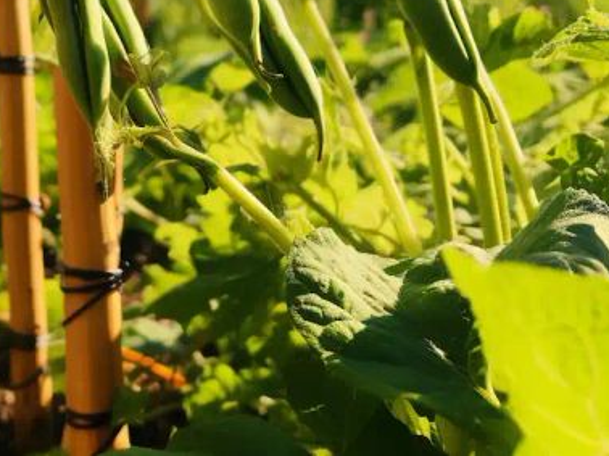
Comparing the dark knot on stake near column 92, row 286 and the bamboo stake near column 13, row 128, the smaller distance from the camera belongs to the dark knot on stake.
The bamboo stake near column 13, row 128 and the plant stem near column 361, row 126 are 25 cm apart.
